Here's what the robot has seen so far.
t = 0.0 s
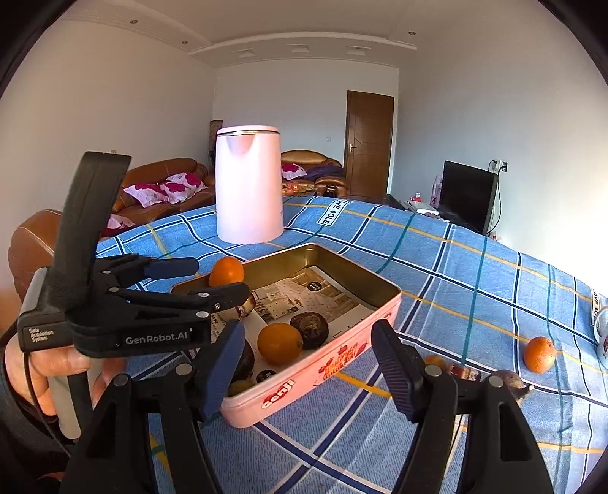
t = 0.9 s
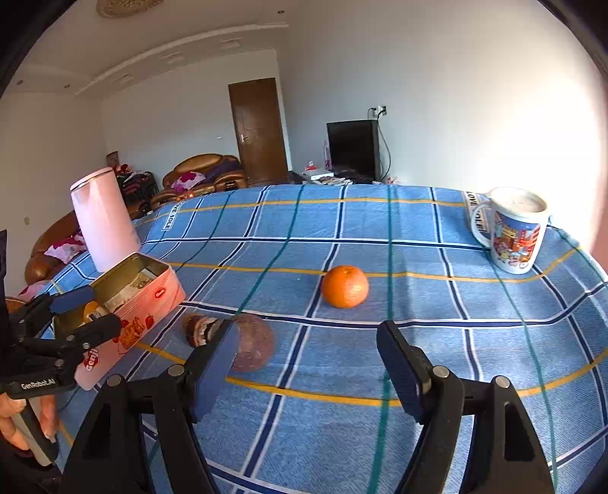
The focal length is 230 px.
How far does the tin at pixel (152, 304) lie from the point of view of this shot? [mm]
228 mm.
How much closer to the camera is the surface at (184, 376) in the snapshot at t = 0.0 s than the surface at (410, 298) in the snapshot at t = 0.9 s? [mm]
152 mm.
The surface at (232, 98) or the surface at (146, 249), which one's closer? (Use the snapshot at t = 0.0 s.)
The surface at (146, 249).
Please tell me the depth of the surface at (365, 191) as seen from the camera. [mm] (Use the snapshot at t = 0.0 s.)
4303 mm.
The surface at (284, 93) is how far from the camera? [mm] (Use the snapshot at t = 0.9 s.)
3380 mm.
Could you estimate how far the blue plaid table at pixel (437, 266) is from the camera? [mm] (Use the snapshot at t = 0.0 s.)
339 mm.
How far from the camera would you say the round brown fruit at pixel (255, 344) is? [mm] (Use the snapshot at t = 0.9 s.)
162 mm.
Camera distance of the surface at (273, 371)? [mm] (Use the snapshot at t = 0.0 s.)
186 mm.
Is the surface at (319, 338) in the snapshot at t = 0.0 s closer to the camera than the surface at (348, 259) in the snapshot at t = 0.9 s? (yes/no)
Yes.
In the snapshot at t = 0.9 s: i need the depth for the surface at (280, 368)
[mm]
179 mm.
